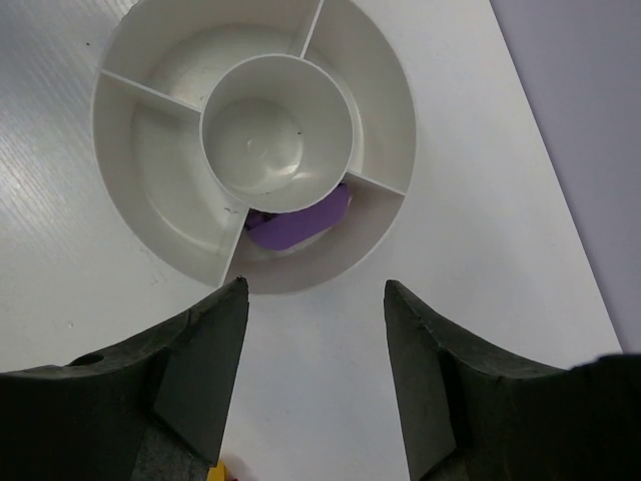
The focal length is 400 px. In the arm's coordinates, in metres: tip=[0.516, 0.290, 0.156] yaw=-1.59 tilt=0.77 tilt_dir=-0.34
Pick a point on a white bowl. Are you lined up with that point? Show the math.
White bowl: at (386, 90)
Spot straight below the gripper: (280, 251)
Gap right in the picture ≈ 0.056 m
Gap up in the picture ≈ 0.087 m
Picture right, in the arm's axes = (cos(yaw), sin(yaw)) = (cos(-1.59), sin(-1.59)) = (-0.019, -1.000)
Picture up, in the arm's axes = (-sin(yaw), cos(yaw)) = (1.000, -0.019)
Move = gap right * picture right + gap up * picture up = 0.056 * (-0.019, -1.000) + 0.087 * (1.000, -0.019) = (0.086, -0.058) m
New position = tip + move = (0.516, 0.290) + (0.086, -0.058) = (0.602, 0.232) m
Distance to move = sqrt(0.086^2 + (-0.058)^2) = 0.104 m
Lined up (within 0.02 m)? 0.104 >= 0.02, so no
